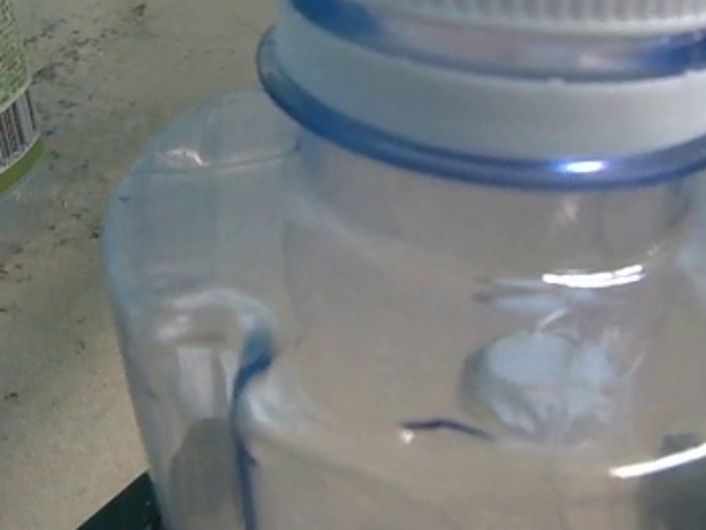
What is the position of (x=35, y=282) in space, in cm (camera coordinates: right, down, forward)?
(-10.4, 0.5, 27.4)

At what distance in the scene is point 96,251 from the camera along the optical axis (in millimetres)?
288

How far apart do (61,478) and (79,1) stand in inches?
12.23

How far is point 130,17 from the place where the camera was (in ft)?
1.415

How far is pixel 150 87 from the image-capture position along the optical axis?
0.375 meters

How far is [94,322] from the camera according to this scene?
26.2cm

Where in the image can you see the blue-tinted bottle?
(498,367)

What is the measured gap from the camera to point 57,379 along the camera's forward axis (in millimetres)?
244

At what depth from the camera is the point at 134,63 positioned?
39.1 cm

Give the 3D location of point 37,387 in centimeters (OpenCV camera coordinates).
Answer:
(-9.0, 3.4, 24.2)

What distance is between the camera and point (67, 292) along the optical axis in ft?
0.891

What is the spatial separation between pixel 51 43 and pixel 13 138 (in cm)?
16.8

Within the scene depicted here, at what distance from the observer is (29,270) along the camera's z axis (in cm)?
27.8
